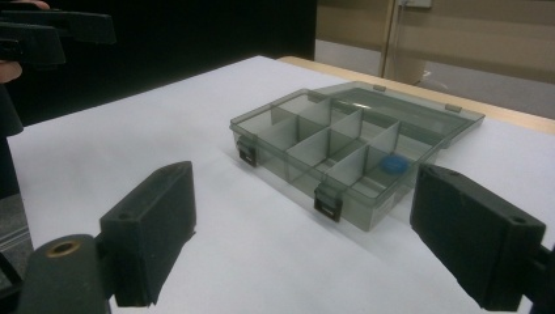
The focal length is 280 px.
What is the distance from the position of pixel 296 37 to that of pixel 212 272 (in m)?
1.315

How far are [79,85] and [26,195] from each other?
56.4cm

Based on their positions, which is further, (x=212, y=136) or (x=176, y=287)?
(x=212, y=136)

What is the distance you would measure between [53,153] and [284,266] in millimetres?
351

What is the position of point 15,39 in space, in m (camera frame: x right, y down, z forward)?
(-0.176, -0.080, 0.191)

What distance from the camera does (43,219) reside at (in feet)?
0.911

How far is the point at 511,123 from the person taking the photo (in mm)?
366

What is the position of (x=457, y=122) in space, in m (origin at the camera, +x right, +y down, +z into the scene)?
(0.236, -0.046, 0.367)

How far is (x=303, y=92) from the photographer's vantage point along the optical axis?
1.302 ft

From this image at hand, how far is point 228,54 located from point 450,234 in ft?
3.611

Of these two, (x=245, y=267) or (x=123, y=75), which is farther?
(x=123, y=75)

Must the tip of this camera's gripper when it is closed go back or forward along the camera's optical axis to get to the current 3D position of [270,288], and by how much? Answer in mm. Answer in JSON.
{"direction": "forward", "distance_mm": 93}

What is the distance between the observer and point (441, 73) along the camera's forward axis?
2.162 meters

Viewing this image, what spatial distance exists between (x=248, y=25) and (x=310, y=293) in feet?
3.548

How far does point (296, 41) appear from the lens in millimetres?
1357

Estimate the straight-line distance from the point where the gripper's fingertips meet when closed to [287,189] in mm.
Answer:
180

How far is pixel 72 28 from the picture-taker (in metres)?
0.260

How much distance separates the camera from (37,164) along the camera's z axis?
1.163 feet

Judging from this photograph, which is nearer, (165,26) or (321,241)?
(321,241)

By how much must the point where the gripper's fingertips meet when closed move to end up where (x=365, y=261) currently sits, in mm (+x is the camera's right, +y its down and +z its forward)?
(60, 72, 107)

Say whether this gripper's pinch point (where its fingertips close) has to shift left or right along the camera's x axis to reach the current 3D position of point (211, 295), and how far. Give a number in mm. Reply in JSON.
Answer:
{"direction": "left", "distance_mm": 56}

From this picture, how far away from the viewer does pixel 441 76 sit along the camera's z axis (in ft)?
7.091

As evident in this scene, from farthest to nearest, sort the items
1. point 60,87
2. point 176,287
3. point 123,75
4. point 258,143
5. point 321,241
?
1. point 123,75
2. point 60,87
3. point 258,143
4. point 321,241
5. point 176,287

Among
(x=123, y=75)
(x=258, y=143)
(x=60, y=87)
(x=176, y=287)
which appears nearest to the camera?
(x=176, y=287)

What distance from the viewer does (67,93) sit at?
739mm

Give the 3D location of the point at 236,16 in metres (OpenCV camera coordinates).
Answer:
(-0.145, -0.515, 1.029)

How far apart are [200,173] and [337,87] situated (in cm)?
25.8
